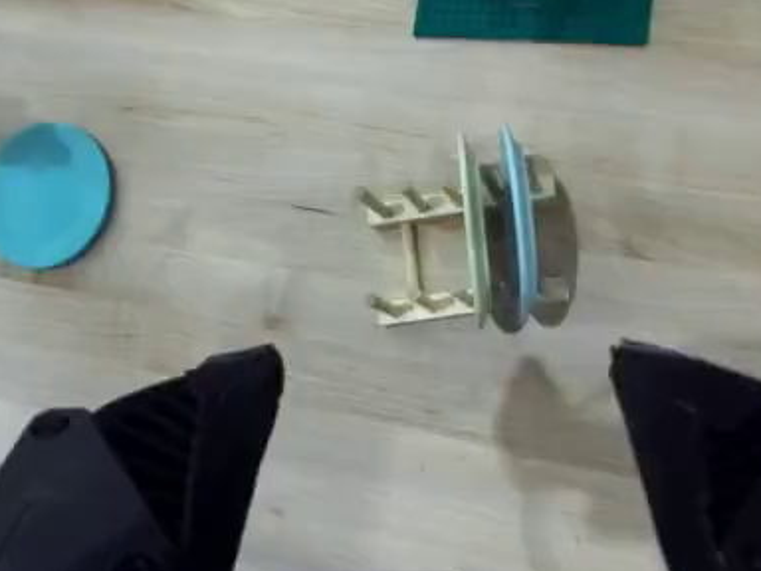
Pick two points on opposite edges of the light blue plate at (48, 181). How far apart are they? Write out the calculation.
Actual size ≈ 11.5 cm
Edges: (46, 123), (46, 268)
Size in the image = 268 - 123 = 145 px
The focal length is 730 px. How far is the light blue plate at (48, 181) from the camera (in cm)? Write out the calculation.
Distance from the camera = focal length × actual size / size in the image = 730 × 11.5 / 145 = 57.9 cm
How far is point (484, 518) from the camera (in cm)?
46.6
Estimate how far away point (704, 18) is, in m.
0.471
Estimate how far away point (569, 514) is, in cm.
45.6
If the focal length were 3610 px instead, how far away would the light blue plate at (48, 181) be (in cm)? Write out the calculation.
Distance from the camera = focal length × actual size / size in the image = 3610 × 11.5 / 145 = 286.3 cm
